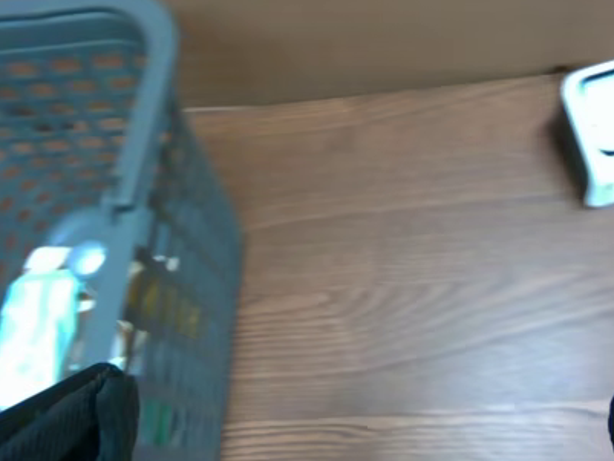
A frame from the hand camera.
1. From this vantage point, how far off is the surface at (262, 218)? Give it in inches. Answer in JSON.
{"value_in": 22.7}
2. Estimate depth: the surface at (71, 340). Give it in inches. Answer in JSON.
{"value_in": 18.7}
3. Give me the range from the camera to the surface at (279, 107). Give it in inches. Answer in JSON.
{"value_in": 25.2}
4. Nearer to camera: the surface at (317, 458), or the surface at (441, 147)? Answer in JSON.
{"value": "surface at (317, 458)"}
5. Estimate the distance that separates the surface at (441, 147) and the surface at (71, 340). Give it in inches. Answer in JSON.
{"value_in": 16.6}
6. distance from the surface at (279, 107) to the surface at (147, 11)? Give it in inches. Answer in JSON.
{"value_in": 12.6}
